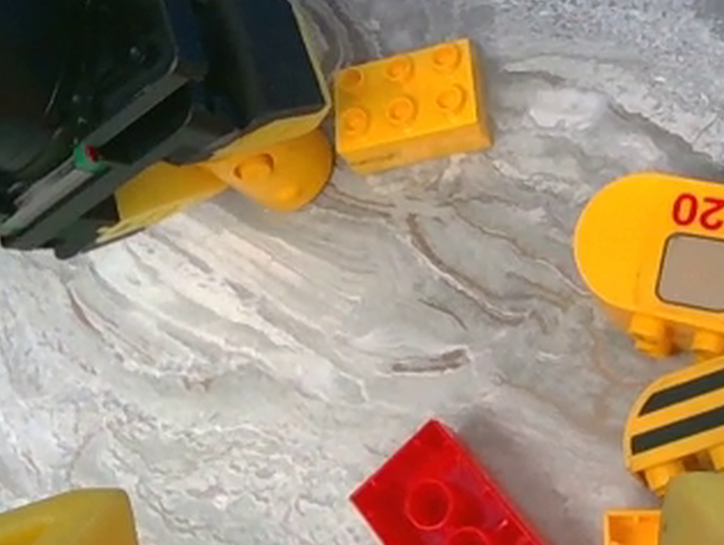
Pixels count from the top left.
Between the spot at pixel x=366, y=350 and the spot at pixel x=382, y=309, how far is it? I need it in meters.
0.014 m
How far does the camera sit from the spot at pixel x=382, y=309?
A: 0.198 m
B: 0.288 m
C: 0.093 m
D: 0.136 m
B
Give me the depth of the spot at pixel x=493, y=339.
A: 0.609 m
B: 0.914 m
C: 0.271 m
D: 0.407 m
C
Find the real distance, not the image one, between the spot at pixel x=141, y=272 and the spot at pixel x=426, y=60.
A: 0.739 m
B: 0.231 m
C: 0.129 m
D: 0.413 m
C
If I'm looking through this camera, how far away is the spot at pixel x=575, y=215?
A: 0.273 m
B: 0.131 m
A
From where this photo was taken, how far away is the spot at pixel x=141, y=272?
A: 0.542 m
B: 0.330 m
B
